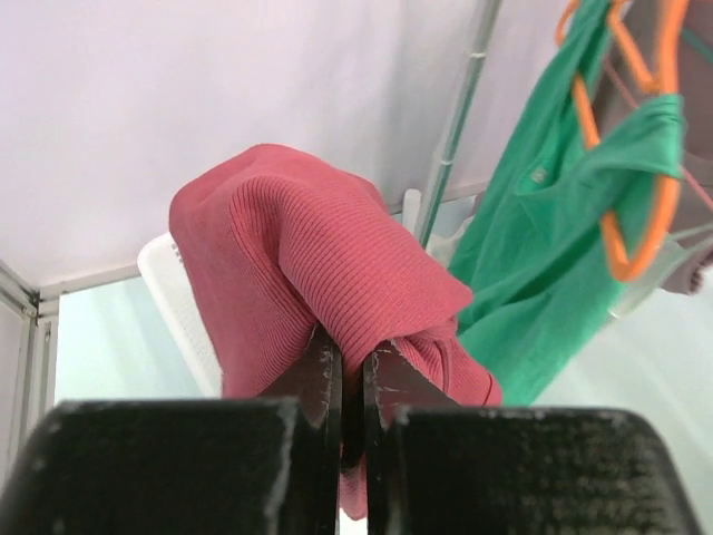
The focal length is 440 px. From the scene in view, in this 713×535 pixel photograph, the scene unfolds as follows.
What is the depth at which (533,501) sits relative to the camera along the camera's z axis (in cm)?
3.0

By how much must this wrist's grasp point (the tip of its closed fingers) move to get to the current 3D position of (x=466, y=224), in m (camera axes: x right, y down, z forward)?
(0.178, -0.095, 0.574)

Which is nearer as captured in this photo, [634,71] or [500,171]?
[634,71]

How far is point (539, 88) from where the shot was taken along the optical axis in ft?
1.61

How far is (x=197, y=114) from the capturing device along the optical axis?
55.3cm

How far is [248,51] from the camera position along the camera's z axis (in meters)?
0.51

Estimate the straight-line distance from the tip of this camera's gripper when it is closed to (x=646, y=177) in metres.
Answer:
0.23

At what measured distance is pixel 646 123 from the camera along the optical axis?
0.28 m

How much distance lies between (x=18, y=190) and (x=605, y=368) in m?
0.84

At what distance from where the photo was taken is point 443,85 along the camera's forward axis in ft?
2.12

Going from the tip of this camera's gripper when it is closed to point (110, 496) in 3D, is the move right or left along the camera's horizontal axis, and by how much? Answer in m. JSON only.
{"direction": "left", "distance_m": 0.016}

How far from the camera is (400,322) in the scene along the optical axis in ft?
0.38

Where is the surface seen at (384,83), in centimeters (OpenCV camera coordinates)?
(3.4, -26.4, 60.9)

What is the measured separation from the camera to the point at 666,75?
0.955 ft

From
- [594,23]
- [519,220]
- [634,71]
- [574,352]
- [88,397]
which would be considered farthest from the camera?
[88,397]

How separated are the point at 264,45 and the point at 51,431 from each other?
56.2cm

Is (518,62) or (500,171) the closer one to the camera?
(500,171)

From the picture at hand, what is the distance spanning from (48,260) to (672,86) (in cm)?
78.7

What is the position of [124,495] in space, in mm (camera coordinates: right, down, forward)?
(-17, 16, 30)

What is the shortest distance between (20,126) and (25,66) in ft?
0.25

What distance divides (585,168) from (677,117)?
0.215ft

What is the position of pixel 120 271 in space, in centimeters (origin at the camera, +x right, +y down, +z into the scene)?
(-39.2, 0.1, 70.8)

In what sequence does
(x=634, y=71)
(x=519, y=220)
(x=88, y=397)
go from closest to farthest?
(x=634, y=71)
(x=519, y=220)
(x=88, y=397)

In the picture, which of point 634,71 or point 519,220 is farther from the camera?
point 519,220

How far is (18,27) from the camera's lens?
42.4 centimetres

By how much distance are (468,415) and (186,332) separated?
55.5cm

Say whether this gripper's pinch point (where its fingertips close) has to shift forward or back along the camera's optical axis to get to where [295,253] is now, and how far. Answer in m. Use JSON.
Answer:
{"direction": "back", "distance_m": 0.028}
